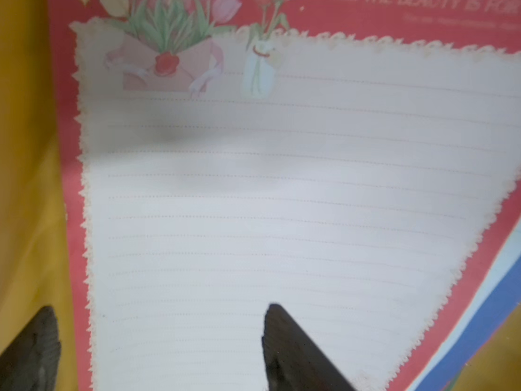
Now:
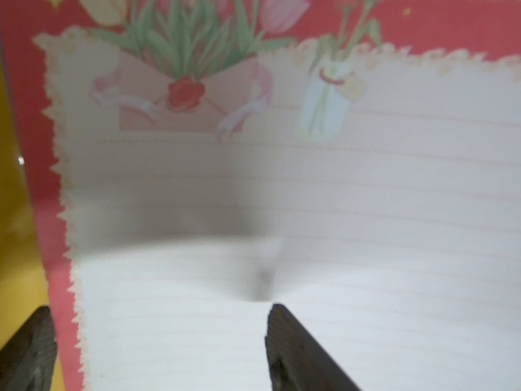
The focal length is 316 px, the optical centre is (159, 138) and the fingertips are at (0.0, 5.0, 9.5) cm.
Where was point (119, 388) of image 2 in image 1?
[118, 330]
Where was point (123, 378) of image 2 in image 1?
[122, 319]
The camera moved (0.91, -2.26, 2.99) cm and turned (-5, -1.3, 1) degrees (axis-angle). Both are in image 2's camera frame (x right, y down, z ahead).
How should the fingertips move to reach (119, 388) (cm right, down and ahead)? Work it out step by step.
Match in image 1: (118, 330)
Lens distortion: small
With the camera's turn undone = (118, 330) rotated by (5, 1.3, -1) degrees = (130, 294)
Disparity in y = 294 - 388 = -94 px
Pixels from centre = 294 - 138 = 156 px
Depth = (focal length × move down - pixels from centre × move ahead) / disparity = (316 × (-2.26) - 156 × 2.99) / (-94) = (-714.16 - 466.44) / (-94) = -1180.6 / (-94) = 12.6 cm
Right of the camera ≈ -1.6 cm
Down from the camera ≈ 9.3 cm
From the fingertips = (right, down, depth) - fingertips = (-1.6, 9.3, 12.6) - (0.0, 5.0, 9.5) = (-1.6, 4.3, 3.1) cm
Between the fingers? no
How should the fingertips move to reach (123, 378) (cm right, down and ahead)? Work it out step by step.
Match in image 1: (122, 319)
Lens distortion: small
With the camera's turn undone = (122, 319) rotated by (5, 1.3, -1) degrees = (134, 284)
Disparity in y = 284 - 378 = -94 px
Pixels from centre = 284 - 138 = 146 px
Depth = (focal length × move down - pixels from centre × move ahead) / disparity = (316 × (-2.26) - 146 × 2.99) / (-94) = (-714.16 - 436.54) / (-94) = -1150.7 / (-94) = 12.2 cm
Right of the camera ≈ -1.4 cm
Down from the camera ≈ 8.7 cm
From the fingertips = (right, down, depth) - fingertips = (-1.4, 8.7, 12.2) - (0.0, 5.0, 9.5) = (-1.4, 3.7, 2.7) cm
Between the fingers? no
